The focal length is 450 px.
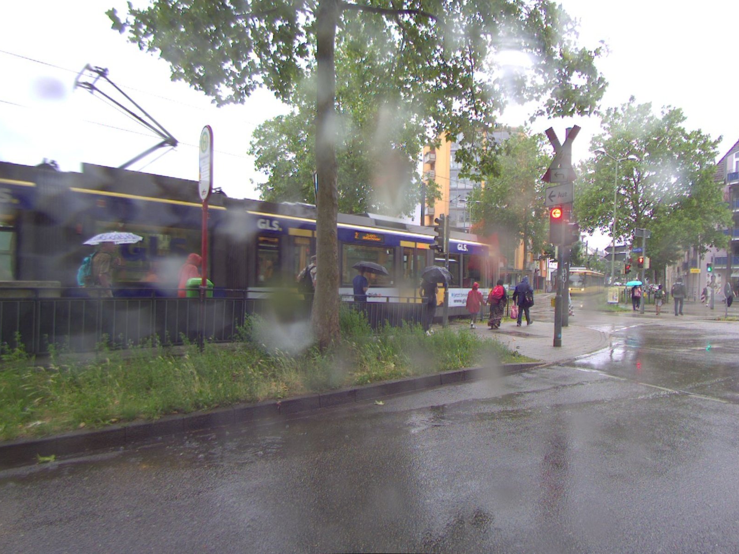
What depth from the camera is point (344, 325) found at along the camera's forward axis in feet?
24.9

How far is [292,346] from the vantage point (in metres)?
6.77

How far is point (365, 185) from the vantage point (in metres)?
31.0

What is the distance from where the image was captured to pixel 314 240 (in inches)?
281

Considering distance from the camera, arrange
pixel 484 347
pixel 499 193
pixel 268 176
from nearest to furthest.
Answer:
pixel 484 347
pixel 268 176
pixel 499 193

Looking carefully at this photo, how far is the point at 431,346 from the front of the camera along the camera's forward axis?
8.40 metres

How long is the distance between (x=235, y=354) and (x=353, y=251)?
2384mm

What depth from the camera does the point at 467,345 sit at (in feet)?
27.9

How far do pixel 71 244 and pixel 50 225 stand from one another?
449mm

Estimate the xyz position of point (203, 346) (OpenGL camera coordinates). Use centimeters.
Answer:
(-252, -102, -699)

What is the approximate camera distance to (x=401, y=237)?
14.5m

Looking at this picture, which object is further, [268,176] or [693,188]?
[693,188]

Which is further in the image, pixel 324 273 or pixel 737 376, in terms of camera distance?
pixel 737 376

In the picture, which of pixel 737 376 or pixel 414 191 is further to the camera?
pixel 414 191

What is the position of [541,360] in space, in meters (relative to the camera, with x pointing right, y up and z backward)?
(3.16, -1.48, -8.25)

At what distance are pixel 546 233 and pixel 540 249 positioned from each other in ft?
1.45

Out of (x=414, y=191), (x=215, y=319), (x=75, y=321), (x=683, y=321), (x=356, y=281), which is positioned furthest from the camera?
(x=414, y=191)

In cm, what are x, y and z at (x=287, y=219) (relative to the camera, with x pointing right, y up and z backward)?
(-205, 139, -1155)

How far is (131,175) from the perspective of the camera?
9.38m

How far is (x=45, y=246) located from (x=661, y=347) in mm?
12556

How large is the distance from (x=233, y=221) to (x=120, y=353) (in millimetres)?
4963

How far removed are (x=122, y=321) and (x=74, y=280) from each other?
1.02 metres

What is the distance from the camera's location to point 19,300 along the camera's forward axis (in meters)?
5.90
